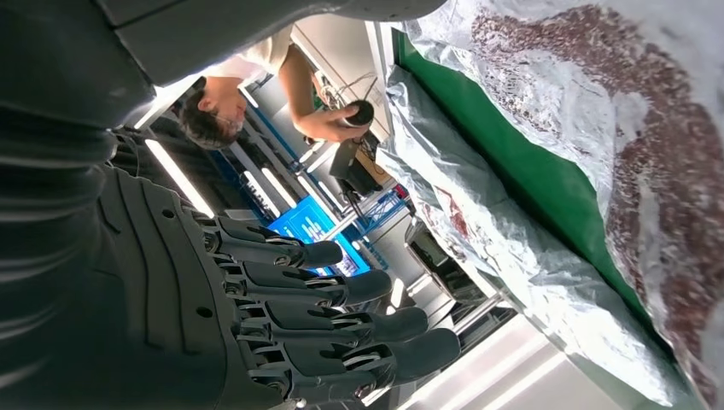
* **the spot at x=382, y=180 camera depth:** 129.2 centimeters.
